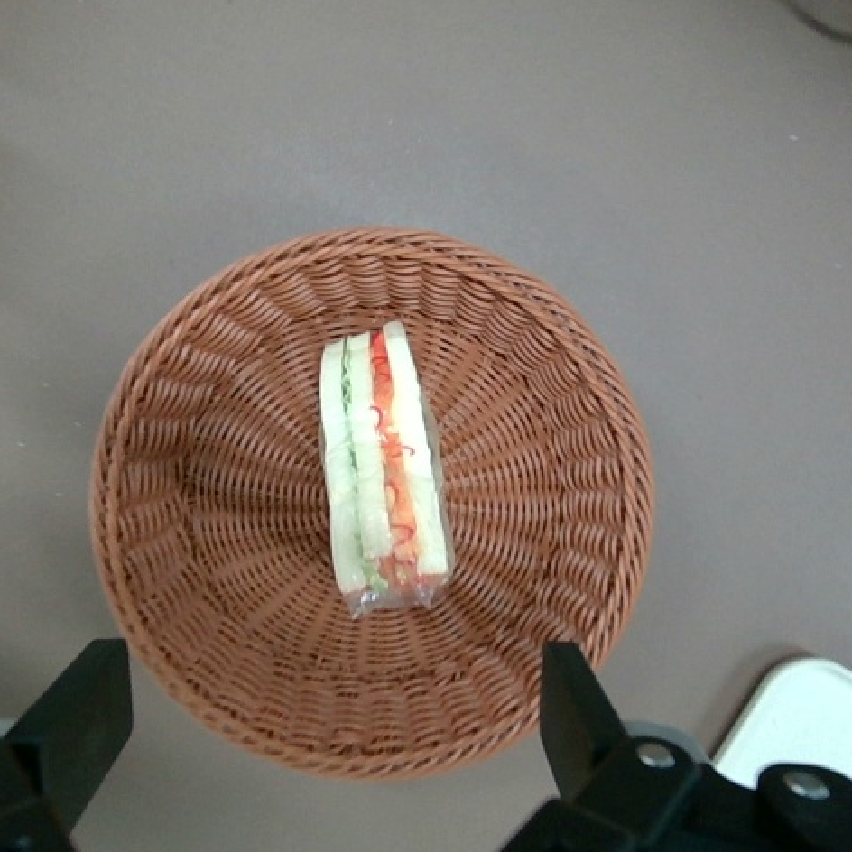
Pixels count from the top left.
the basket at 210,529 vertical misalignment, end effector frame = 47 millimeters down
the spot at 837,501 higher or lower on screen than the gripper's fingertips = higher
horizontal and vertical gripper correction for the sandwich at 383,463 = 9 millimeters to the right; 12 millimeters up
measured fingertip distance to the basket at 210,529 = 263 millimeters
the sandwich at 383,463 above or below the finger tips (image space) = above
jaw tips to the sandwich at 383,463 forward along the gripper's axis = 154 millimeters
